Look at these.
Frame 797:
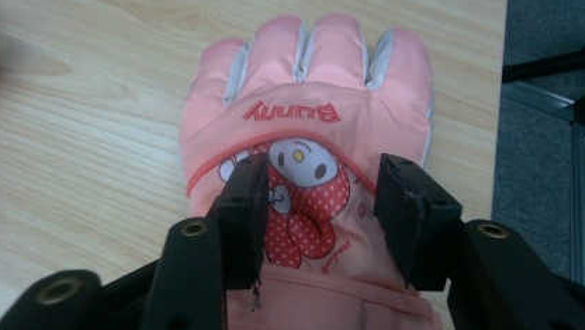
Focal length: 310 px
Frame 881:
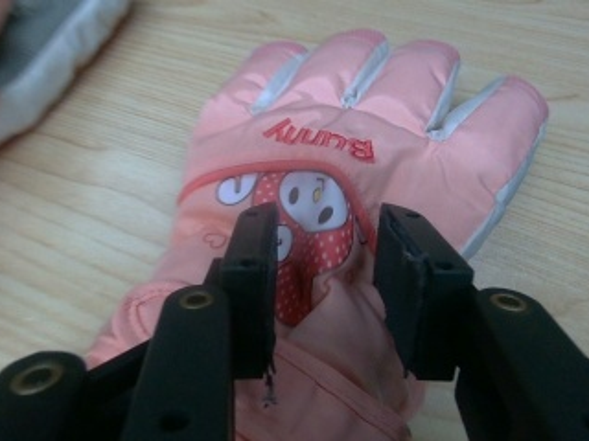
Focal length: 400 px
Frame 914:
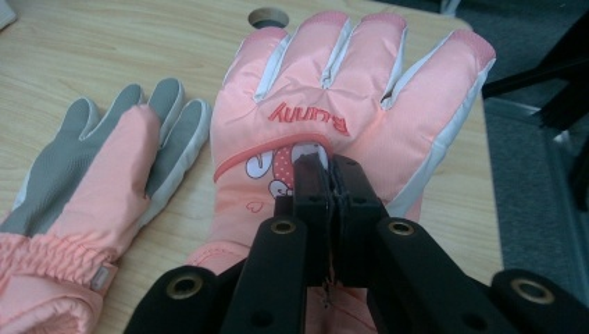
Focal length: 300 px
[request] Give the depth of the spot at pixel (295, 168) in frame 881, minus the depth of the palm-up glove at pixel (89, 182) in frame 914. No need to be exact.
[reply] -7 cm
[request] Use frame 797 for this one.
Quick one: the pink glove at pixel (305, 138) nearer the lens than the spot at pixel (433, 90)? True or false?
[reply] true
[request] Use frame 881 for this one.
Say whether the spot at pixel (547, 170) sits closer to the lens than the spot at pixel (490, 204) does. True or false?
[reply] false
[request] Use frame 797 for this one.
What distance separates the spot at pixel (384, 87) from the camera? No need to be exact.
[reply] 12 cm
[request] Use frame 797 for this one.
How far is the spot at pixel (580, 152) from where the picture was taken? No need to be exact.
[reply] 91 cm
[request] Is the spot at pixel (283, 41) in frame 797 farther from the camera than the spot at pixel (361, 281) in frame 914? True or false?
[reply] true
